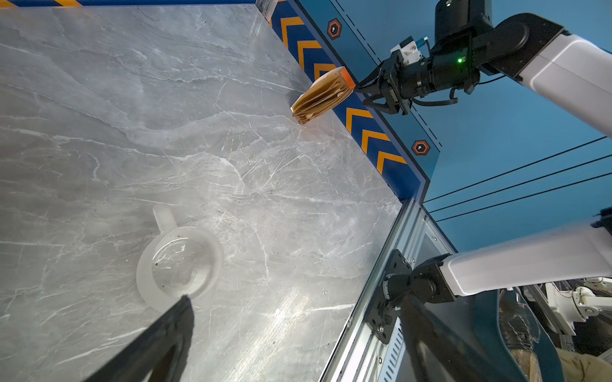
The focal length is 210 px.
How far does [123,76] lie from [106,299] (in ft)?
1.05

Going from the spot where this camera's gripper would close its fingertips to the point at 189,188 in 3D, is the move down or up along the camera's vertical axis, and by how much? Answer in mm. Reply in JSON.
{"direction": "up", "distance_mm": 49}

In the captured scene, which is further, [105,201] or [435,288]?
[435,288]

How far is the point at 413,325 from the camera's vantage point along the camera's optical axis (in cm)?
8.4

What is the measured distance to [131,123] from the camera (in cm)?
33.9

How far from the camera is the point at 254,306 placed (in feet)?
1.11

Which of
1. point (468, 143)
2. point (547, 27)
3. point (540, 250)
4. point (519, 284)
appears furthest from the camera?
point (468, 143)

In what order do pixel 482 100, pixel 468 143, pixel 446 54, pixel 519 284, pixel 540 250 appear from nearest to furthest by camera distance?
pixel 540 250
pixel 519 284
pixel 446 54
pixel 482 100
pixel 468 143

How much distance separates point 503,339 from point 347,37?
830 millimetres

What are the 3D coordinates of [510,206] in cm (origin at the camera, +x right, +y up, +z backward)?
(54.3, -4.7, -54.5)

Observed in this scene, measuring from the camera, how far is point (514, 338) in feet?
1.80

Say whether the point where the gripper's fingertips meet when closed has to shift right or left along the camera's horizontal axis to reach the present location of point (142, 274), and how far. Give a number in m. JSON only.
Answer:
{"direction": "left", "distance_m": 0.203}

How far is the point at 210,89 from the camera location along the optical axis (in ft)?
1.43

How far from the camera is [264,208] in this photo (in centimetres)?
40.5

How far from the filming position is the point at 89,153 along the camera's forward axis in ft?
0.97

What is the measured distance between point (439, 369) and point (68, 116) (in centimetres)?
46.1

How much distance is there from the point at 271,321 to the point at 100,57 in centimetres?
48.9

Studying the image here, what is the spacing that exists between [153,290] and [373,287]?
16.21 inches

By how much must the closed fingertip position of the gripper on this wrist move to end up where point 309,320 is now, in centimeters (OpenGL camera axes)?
(2.0, -16.8, -28.1)

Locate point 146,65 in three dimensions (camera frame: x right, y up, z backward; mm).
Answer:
(-272, 204, -384)

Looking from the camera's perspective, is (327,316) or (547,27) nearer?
(547,27)

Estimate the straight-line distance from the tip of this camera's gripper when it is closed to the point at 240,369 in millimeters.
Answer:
291

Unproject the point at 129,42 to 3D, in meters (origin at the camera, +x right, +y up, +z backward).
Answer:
(-0.302, 0.244, -0.385)

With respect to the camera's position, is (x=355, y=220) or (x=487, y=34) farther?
(x=355, y=220)

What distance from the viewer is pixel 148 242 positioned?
0.30 metres

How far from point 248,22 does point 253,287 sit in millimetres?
612

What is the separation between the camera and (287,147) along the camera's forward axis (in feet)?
1.61
